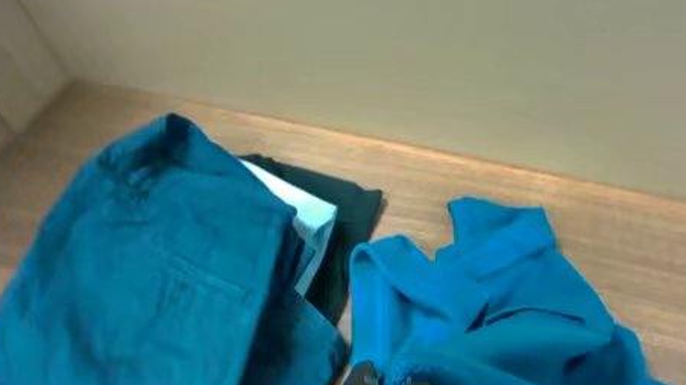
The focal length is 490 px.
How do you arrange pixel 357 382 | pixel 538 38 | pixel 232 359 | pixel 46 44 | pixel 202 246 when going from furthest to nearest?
pixel 46 44, pixel 202 246, pixel 538 38, pixel 232 359, pixel 357 382

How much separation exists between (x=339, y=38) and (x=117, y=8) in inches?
10.56

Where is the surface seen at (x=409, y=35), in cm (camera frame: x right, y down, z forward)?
(6.3, -14.8, 46.8)

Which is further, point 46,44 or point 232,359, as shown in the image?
point 46,44

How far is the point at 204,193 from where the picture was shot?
0.503 meters

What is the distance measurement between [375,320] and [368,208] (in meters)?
0.136

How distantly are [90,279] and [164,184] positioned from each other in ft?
0.384

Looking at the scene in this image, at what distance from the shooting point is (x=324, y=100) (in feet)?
1.936

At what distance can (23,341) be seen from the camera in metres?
0.415

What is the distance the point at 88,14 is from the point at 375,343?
0.506 metres

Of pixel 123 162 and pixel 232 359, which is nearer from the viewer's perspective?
pixel 232 359

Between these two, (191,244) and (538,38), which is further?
(191,244)

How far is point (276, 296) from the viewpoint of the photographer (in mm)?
430

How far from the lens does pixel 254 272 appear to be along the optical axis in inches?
16.62

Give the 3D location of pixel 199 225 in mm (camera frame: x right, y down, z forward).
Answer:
(-133, 31, 477)

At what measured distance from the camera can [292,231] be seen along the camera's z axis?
1.459 feet

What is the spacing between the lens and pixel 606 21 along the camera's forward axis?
38.3 centimetres

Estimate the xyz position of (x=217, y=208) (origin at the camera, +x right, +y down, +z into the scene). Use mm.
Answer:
(-118, 16, 486)

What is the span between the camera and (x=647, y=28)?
37.3 cm

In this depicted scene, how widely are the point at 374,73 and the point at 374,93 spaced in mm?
28

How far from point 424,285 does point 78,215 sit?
32.6 centimetres

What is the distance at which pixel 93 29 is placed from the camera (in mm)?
635

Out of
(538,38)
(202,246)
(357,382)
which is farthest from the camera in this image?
(202,246)
